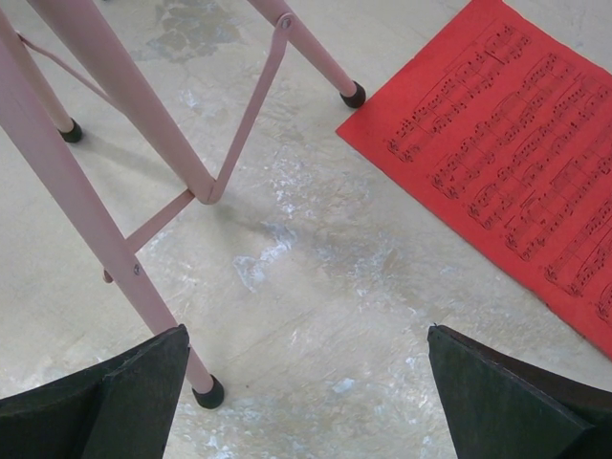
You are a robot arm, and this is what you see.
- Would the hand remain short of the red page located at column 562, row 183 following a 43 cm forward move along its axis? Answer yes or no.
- No.
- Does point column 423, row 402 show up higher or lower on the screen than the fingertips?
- Lower.
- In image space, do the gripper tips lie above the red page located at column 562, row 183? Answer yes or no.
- No.
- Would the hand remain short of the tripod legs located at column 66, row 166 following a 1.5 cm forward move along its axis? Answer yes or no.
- Yes.
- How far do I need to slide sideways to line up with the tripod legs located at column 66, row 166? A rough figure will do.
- Left by 8 cm.
